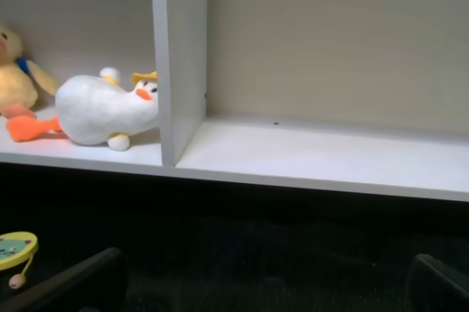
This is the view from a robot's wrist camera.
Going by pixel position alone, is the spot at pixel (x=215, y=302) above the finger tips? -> No.
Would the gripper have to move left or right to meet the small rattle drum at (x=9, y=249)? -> Left, as far as I can tell.
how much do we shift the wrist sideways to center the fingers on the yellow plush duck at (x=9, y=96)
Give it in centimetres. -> 32.3 centimetres to the left.
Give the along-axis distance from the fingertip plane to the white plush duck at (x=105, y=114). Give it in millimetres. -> Close to 215 millimetres.
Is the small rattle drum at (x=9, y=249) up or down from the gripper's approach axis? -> Move the gripper down.
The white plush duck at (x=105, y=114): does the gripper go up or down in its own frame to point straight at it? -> Go down.
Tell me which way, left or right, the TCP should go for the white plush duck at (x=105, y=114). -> Left, that's it.
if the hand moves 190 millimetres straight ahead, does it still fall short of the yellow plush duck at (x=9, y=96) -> Yes.
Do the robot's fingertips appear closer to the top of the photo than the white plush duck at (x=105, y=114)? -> No.
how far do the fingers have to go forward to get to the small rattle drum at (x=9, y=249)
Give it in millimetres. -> Close to 134 millimetres.
